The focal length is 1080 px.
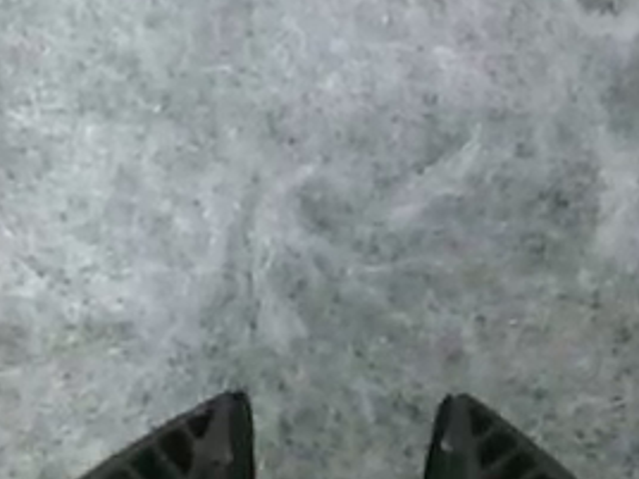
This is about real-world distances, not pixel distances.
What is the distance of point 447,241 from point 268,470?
0.133 feet

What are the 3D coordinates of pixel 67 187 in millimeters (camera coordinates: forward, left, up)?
(151, 35, 7)

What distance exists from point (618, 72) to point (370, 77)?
3.5 cm

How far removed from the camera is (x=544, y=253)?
6.02 inches

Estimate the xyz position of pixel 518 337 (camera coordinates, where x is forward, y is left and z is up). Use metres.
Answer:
(0.152, -0.028, -0.014)

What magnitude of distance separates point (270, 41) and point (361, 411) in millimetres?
54

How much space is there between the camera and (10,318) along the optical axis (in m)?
0.15

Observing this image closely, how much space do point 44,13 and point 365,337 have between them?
0.06 meters

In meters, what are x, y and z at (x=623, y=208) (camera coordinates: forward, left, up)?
(0.154, -0.043, 0.004)

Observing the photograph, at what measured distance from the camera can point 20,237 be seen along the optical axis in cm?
15.0

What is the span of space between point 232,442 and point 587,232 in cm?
6.3

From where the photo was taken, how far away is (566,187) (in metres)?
0.15

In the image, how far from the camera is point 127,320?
0.491 feet

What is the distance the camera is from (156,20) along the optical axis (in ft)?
0.50

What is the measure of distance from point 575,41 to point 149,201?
6.5 cm

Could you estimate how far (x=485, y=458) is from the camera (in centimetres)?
12.1

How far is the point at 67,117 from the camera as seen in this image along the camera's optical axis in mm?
152

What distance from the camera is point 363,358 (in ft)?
0.49
